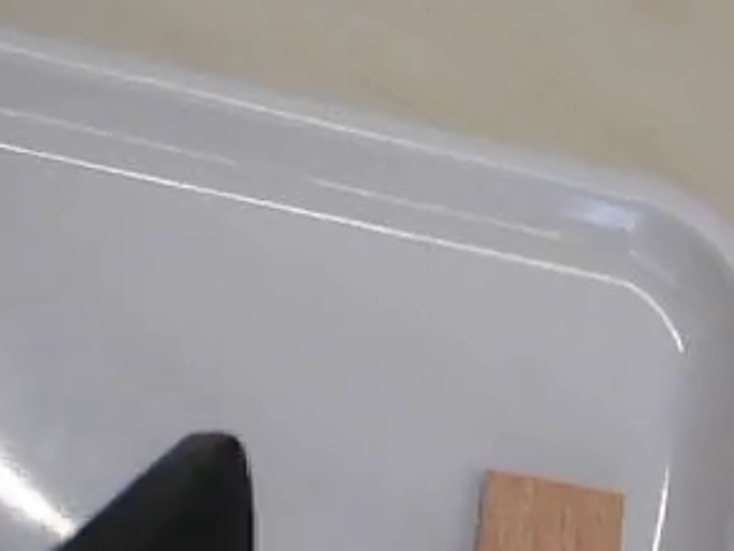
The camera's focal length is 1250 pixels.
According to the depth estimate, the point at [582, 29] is 26 cm from the camera.
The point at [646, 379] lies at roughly 24 cm from the camera.
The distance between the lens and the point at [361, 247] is 24 cm.
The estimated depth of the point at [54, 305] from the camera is 23 cm.
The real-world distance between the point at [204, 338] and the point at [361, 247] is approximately 3 cm.
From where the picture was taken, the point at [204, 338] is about 23 cm away.
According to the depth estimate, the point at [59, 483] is 22 cm from the camera.
